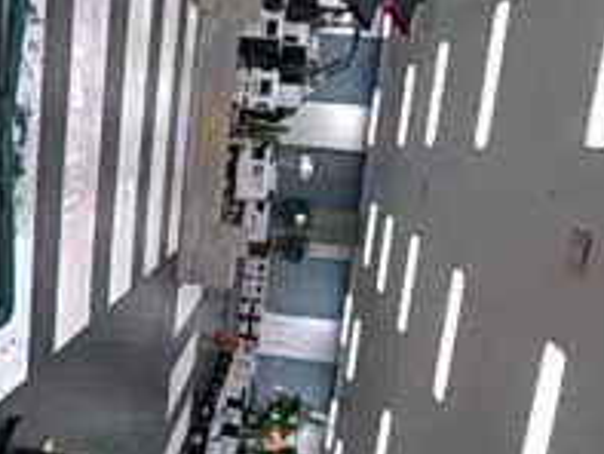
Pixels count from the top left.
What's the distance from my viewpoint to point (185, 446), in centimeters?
892 cm

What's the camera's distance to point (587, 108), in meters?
4.37 m

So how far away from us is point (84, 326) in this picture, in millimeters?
3572 mm

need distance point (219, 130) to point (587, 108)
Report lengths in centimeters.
408 cm

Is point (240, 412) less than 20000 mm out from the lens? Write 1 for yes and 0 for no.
1

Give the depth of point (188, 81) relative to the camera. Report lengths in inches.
235 in

